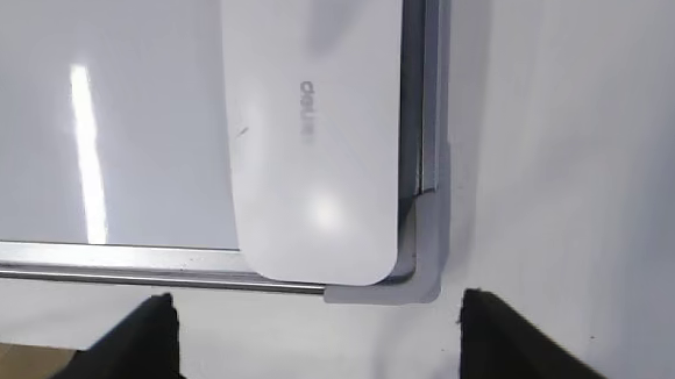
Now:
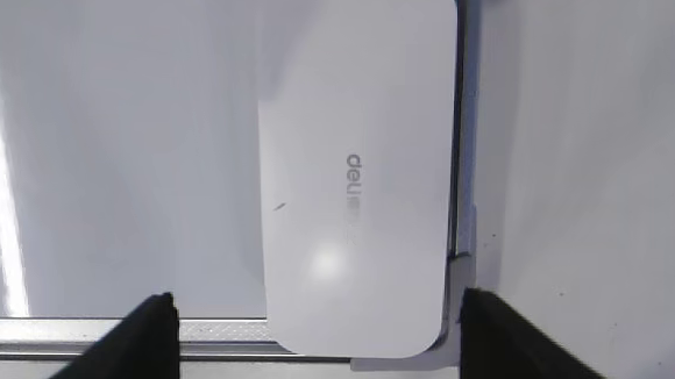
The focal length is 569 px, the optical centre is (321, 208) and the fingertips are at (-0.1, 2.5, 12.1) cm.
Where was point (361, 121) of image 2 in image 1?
[313, 50]
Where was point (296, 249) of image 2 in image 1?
[259, 175]
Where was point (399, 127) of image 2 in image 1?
[348, 55]
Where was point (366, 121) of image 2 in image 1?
[317, 49]
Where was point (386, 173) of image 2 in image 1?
[337, 100]
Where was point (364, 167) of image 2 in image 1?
[317, 93]
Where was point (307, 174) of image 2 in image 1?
[266, 101]
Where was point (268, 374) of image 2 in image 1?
[253, 303]
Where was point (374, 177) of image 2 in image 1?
[327, 104]
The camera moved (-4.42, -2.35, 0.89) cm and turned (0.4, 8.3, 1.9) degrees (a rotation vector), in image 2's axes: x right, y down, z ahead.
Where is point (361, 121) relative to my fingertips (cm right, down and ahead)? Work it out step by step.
In image 1: (313, 50)
Lens distortion: small
With the camera's turn undone = (313, 50) rotated by (-0.4, -8.3, -1.9) degrees = (225, 54)
Parallax in x = 225 - 361 = -136 px
Pixels from centre = 225 - 321 = -96 px
Depth = (focal length · move right - pixels from centre · move ahead) / parallax = (569 · (-4.42) - (-96) · 0.89) / (-136) = (-2514.98 - (-85.44)) / (-136) = -2429.54 / (-136) = 17.9 cm
Right of the camera = (x - centre x) · depth / focal length = (361 - 321) · 17.9 / 569 = 1.3 cm
Down from the camera = (y - centre y) · depth / focal length = (121 - 208) · 17.9 / 569 = -2.7 cm
Offset = (right, down, depth) - fingertips = (1.3, -2.7, 17.9) - (-0.1, 2.5, 12.1) = (1.4, -5.2, 5.8) cm
If I closed now, would that point be between the fingertips? no
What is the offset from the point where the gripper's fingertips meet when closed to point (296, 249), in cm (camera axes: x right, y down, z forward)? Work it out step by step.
In image 1: (259, 175)
Lens distortion: small
With the camera's turn undone = (259, 175) rotated by (-0.4, -8.3, -1.9) degrees = (173, 182)
Parallax in x = 173 - 296 = -123 px
Pixels from centre = 173 - 321 = -148 px
Depth = (focal length · move right - pixels from centre · move ahead) / parallax = (569 · (-4.42) - (-148) · 0.89) / (-123) = (-2514.98 - (-131.72)) / (-123) = -2383.26 / (-123) = 19.4 cm
Right of the camera = (x - centre x) · depth / focal length = (296 - 321) · 19.4 / 569 = -0.9 cm
Down from the camera = (y - centre y) · depth / focal length = (249 - 208) · 19.4 / 569 = 1.4 cm
Offset = (right, down, depth) - fingertips = (-0.9, 1.4, 19.4) - (-0.1, 2.5, 12.1) = (-0.8, -1.1, 7.3) cm
If I closed now, would that point be between the fingertips? no
